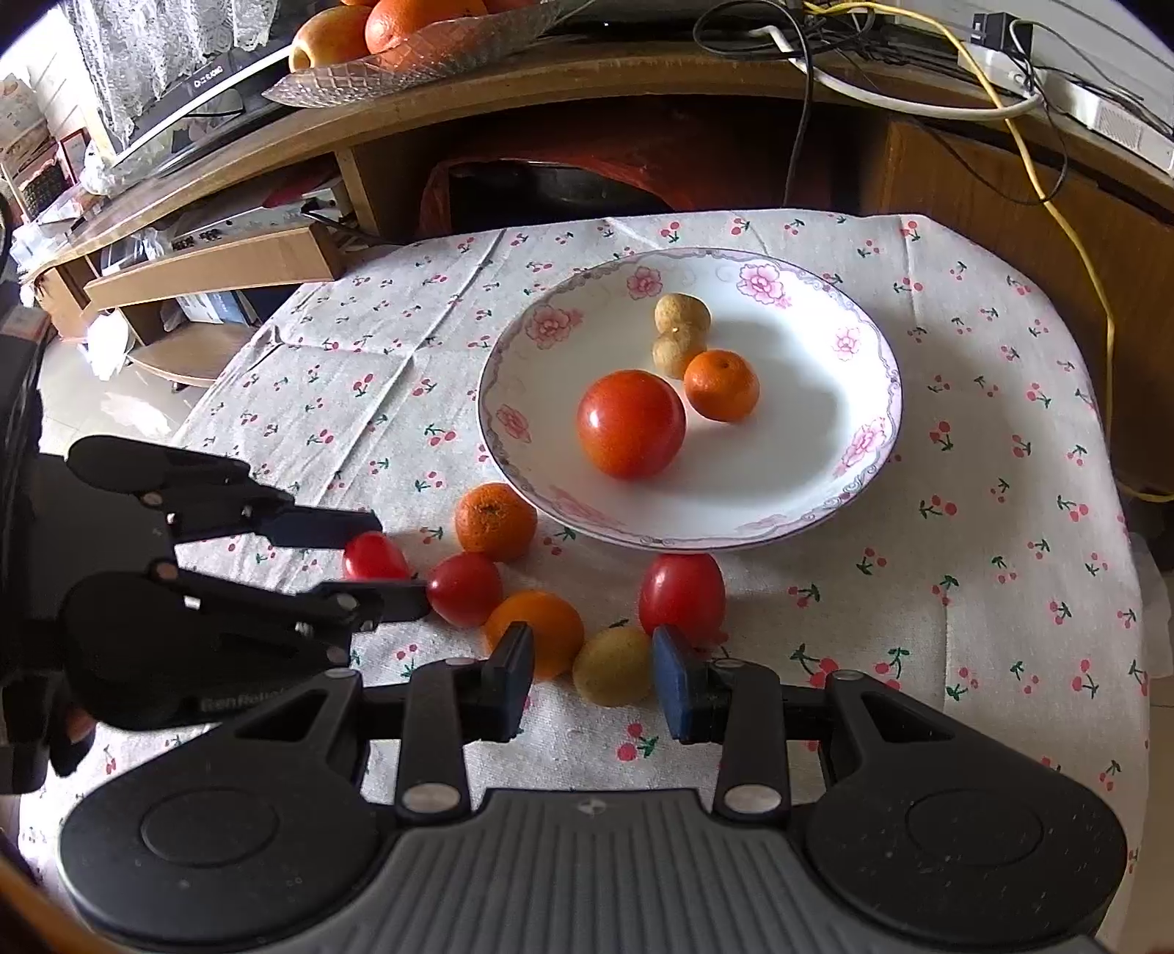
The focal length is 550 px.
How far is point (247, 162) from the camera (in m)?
0.32
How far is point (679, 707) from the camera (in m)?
0.10
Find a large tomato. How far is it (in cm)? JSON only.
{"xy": [632, 423], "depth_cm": 20.2}
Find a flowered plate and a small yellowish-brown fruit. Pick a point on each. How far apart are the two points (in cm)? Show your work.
Flowered plate: at (874, 441), depth ≈ 19.0 cm
Small yellowish-brown fruit: at (613, 665), depth ≈ 17.1 cm
Difference across the image ≈ 12.7 cm
Depth difference = 19.0 - 17.1 = 1.9 cm
Straight-line distance = √(difference across the image² + depth difference²) = √(12.7² + 1.9²) = 12.8 cm
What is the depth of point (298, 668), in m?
0.13
